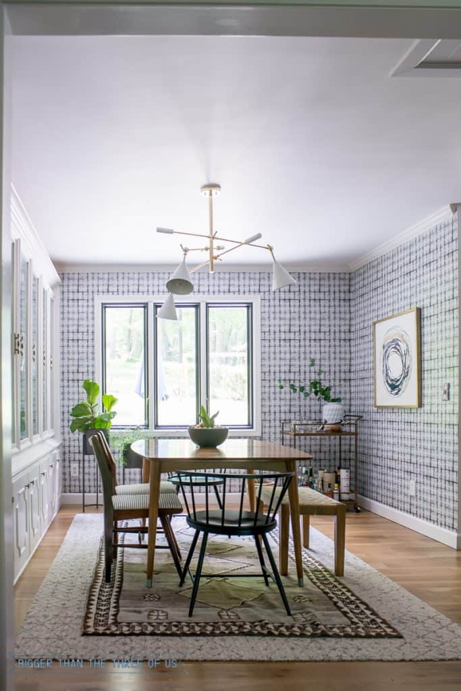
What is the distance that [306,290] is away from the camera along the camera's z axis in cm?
732

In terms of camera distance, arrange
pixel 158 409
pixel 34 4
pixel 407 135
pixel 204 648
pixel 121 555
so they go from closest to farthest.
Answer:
pixel 34 4
pixel 204 648
pixel 407 135
pixel 121 555
pixel 158 409

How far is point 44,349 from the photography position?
5.87 meters

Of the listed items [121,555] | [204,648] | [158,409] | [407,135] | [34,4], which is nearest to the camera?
[34,4]

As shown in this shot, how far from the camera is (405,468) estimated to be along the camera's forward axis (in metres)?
5.75

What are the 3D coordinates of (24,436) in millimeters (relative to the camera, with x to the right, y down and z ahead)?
(-1501, 667, 4801)

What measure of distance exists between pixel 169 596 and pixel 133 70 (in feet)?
8.95

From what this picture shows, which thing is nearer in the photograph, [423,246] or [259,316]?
[423,246]

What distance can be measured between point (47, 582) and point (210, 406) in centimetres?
348

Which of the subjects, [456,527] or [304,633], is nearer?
[304,633]

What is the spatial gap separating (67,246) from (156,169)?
7.83ft

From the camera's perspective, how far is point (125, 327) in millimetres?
7270

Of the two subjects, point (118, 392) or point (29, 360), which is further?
point (118, 392)

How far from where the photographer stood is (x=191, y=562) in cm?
448

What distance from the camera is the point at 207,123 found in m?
3.37

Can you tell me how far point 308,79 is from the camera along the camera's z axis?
2896mm

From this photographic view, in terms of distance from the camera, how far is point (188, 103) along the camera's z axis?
123 inches

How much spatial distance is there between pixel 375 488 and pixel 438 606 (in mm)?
2914

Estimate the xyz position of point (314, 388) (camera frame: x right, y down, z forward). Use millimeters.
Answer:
(908, 465, 7141)

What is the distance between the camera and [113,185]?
171 inches

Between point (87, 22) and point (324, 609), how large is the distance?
9.69ft

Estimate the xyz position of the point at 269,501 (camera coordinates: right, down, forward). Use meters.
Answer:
(0.25, 1.00, 4.25)

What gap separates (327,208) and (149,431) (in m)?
3.31
